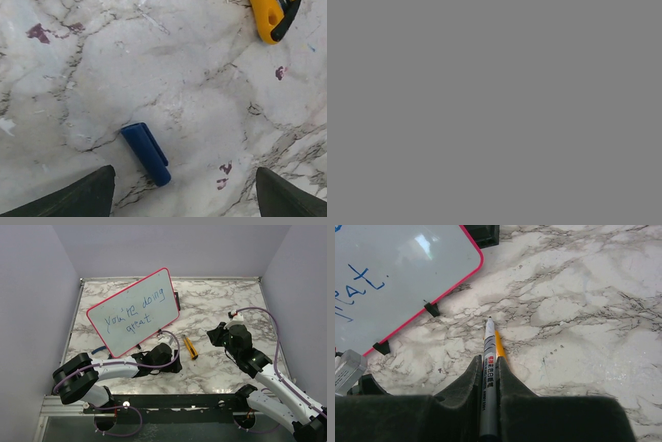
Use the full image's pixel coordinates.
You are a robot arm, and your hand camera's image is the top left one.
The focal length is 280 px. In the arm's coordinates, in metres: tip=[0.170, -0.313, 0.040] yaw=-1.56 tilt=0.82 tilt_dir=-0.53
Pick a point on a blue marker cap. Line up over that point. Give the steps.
Blue marker cap: pixel (146, 153)
Spot straight below the gripper: (165, 161)
Gap right in the image ≈ -0.013 m
Gap up in the image ≈ 0.008 m
Image right, in the arm's axes = (cos(yaw), sin(yaw)) = (cos(-1.56), sin(-1.56)) = (0.011, -1.000)
Image up, in the arm's axes = (-sin(yaw), cos(yaw)) = (1.000, 0.011)
Move = gap right × image right + gap up × image up = -0.013 × (0.011, -1.000) + 0.008 × (1.000, 0.011) = (0.008, 0.013) m
Goal = tip + move = (0.170, -0.313) + (0.008, 0.013) = (0.178, -0.300) m
Length of the move = √(0.008² + 0.013²) = 0.015 m
Lined up before moving (within 0.02 m)? 0.015 < 0.02, so yes
